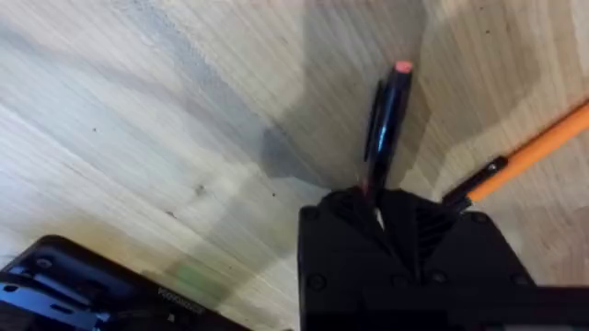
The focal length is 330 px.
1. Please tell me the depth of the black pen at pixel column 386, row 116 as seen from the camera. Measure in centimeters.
The camera is 18.5 cm from the black pen at pixel column 386, row 116.
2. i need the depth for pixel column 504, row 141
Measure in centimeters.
Roughly 19.4 cm.
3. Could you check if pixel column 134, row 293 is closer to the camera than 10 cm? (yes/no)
No
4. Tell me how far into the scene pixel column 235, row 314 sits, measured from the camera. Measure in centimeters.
I'd say 28.1 cm.
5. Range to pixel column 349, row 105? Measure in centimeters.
About 17.0 cm from the camera.
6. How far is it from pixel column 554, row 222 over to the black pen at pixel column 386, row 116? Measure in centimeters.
16.9 cm or so.
